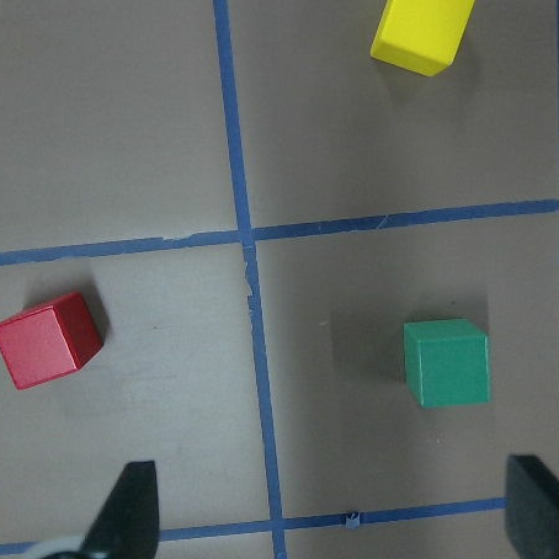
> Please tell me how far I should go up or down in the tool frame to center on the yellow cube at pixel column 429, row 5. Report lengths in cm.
The gripper's vertical error to the yellow cube at pixel column 429, row 5, expressed in its own frame, is 19.8 centimetres up.
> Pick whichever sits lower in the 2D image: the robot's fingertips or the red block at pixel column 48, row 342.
The robot's fingertips are lower in the 2D image.
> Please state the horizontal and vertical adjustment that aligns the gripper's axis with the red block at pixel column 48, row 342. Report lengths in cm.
Aligning the claw with the red block at pixel column 48, row 342 in the end effector's frame takes 17.5 centimetres to the left and 2.2 centimetres down.
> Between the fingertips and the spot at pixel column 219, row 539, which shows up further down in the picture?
In the picture, the spot at pixel column 219, row 539 appears further down.
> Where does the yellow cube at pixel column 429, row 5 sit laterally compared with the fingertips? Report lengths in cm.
Around 7.8 centimetres to the right.
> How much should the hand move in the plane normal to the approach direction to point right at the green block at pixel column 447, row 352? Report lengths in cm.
You'd move 10.0 centimetres to the right and 2.9 centimetres down.
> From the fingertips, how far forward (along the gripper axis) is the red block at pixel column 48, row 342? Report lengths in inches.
9.1 inches or so.
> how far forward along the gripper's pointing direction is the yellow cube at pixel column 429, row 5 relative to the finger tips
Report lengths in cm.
22.6 centimetres forward.
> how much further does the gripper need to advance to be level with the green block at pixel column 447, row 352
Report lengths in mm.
It's 235 millimetres.
